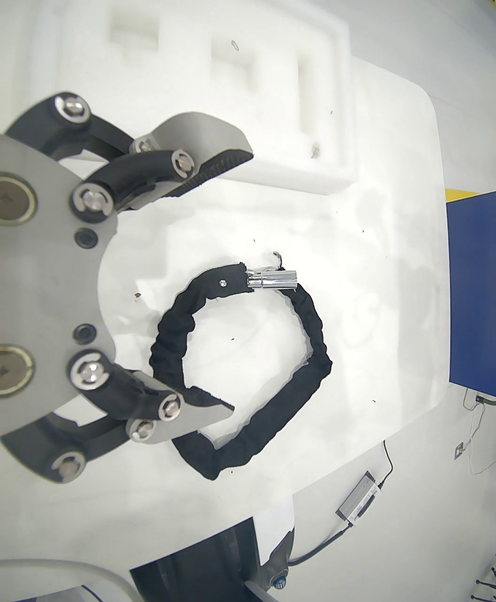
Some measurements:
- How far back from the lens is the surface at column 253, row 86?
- About 21.0 cm.
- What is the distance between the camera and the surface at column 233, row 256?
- About 24.0 cm.
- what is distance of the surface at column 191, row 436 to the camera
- About 21.6 cm.
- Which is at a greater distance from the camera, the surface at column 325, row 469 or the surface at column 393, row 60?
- The surface at column 393, row 60.
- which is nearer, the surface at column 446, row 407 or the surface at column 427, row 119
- The surface at column 427, row 119.
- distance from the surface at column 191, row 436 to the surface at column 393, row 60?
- About 202.0 cm.
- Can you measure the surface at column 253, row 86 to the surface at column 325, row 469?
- About 47.7 cm.
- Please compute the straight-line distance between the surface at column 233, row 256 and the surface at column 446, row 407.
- About 228.2 cm.
